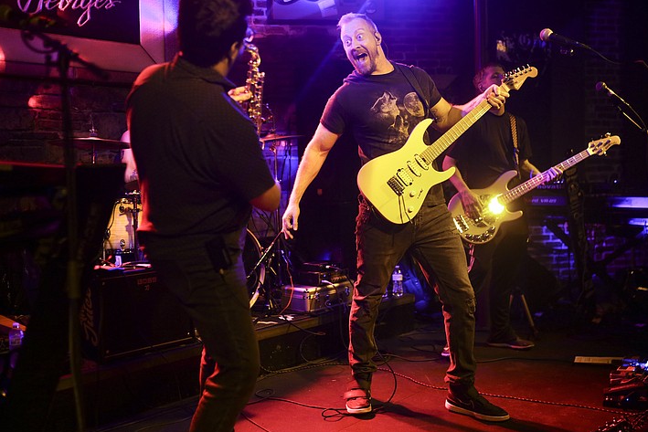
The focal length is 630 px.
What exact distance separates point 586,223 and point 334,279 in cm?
265

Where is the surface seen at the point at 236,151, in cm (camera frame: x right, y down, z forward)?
(-32, -24, 230)

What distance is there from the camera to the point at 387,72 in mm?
3845

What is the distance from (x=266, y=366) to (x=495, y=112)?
2.78 metres

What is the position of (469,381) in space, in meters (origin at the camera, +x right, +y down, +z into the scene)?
(0.86, 0.98, 3.70)

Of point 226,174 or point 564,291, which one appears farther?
point 564,291

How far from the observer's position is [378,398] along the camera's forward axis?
163 inches

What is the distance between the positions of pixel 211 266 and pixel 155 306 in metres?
2.03

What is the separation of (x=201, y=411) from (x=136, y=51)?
13.9 feet

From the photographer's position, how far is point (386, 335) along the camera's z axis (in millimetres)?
5853

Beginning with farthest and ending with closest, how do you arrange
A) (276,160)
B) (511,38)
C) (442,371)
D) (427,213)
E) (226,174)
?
(511,38) > (276,160) > (442,371) > (427,213) > (226,174)

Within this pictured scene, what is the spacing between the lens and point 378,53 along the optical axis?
3.82 m

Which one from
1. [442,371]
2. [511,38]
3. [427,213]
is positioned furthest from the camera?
[511,38]

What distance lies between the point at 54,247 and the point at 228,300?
652mm

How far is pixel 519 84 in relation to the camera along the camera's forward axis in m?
4.07

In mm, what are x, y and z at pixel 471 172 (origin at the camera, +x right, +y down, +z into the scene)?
(1251, -373, 5315)

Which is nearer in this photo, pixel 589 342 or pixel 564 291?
pixel 589 342

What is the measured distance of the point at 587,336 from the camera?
569cm

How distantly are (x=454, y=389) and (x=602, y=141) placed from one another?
2.73 meters

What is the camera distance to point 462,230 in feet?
16.7

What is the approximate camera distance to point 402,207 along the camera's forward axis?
367 cm

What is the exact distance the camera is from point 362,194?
3.80 meters

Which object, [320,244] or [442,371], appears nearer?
[442,371]
